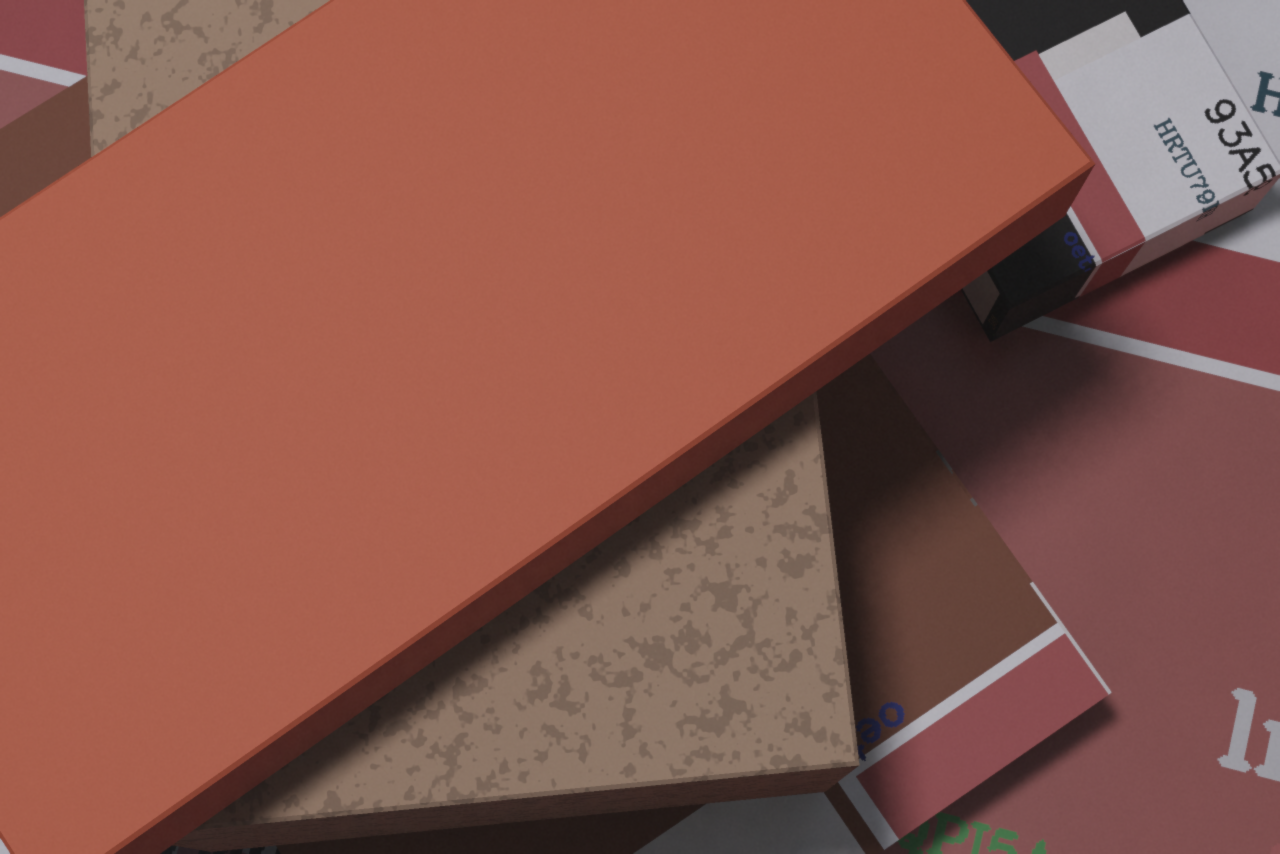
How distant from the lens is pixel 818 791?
483 millimetres

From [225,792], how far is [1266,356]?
271 mm

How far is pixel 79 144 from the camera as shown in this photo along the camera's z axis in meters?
0.52

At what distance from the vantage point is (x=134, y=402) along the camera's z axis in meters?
0.39

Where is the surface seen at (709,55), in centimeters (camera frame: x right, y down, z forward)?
(1.2, -6.5, 40.1)

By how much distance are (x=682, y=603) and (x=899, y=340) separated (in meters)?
0.14

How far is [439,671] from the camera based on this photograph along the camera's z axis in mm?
410

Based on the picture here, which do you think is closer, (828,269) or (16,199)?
(828,269)

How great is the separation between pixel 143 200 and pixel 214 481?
0.05 meters

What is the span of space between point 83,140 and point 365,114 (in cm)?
14.5

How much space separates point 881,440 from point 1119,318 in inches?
2.84

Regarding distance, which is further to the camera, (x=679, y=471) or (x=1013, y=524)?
(x=1013, y=524)

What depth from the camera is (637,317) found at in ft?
1.28

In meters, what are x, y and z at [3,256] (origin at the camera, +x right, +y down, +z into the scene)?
(-0.110, -0.029, 0.394)

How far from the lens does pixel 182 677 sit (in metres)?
0.38

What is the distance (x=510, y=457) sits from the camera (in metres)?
0.39

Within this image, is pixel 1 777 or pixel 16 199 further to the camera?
pixel 16 199

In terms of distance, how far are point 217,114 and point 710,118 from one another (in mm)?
86

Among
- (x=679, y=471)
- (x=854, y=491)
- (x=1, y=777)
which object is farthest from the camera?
(x=854, y=491)

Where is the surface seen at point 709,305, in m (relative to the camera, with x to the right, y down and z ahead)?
(0.012, -0.021, 0.392)

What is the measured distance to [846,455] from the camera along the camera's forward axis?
50.4 centimetres

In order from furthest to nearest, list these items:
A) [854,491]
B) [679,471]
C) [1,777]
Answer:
[854,491] > [679,471] > [1,777]

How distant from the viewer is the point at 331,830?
0.45 metres
